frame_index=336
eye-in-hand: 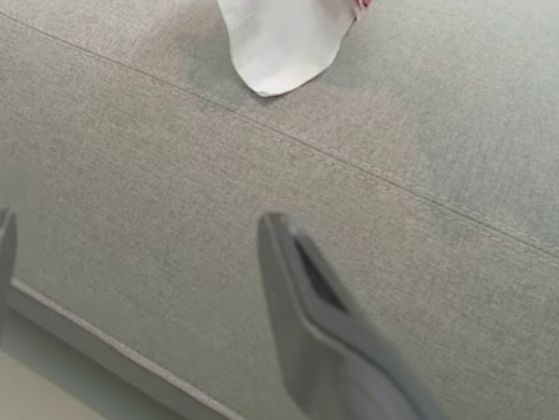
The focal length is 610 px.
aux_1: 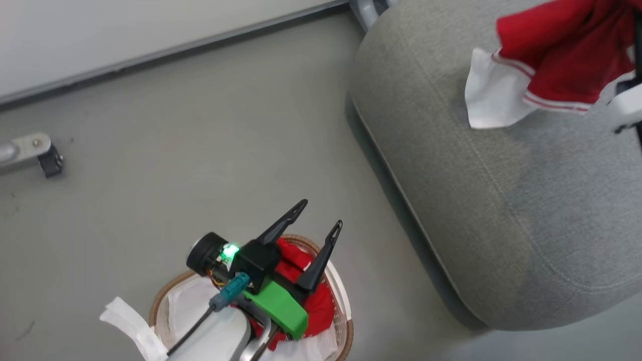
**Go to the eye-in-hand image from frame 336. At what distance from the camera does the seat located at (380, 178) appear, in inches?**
15 in

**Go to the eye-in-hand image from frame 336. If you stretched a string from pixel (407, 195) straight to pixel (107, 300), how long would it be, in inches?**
9 in

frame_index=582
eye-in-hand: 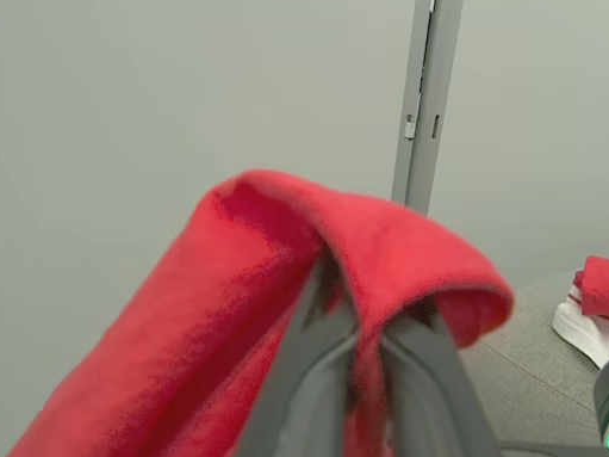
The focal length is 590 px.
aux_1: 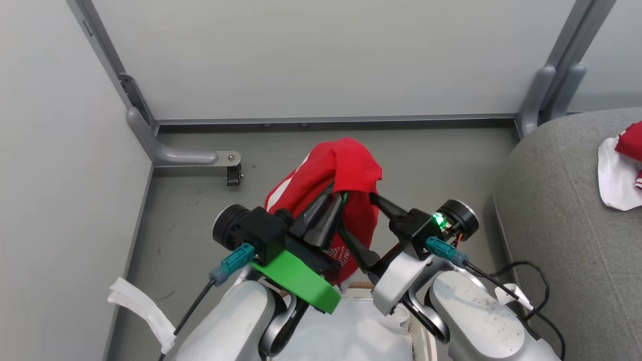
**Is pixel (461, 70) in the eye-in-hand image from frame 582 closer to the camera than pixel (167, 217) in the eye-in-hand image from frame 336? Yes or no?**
no

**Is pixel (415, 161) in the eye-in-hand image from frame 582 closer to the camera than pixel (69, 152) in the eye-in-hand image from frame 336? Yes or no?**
no

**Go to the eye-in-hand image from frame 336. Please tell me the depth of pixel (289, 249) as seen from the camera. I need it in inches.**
4 in

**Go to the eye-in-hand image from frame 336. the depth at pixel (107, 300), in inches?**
17 in

